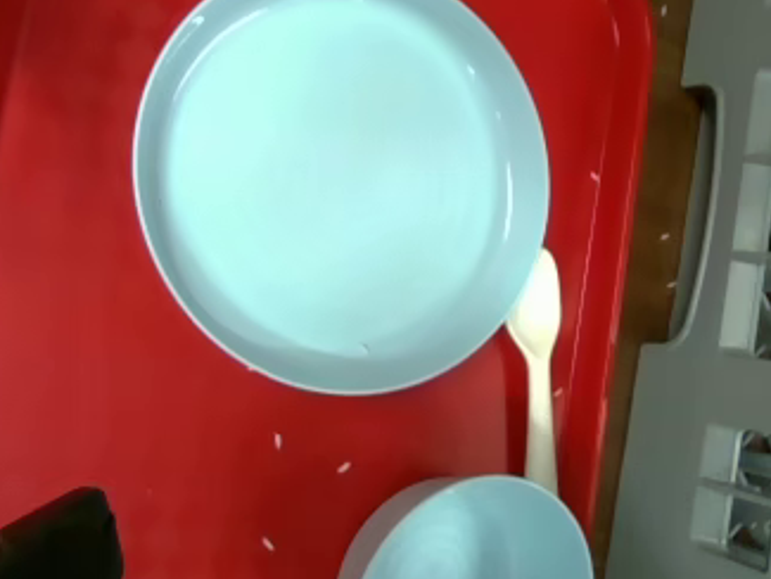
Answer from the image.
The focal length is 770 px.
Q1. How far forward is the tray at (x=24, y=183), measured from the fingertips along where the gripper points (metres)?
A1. 0.193

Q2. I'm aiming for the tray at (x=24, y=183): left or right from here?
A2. left

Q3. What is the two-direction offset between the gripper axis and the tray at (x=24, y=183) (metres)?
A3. left 0.173 and down 0.028

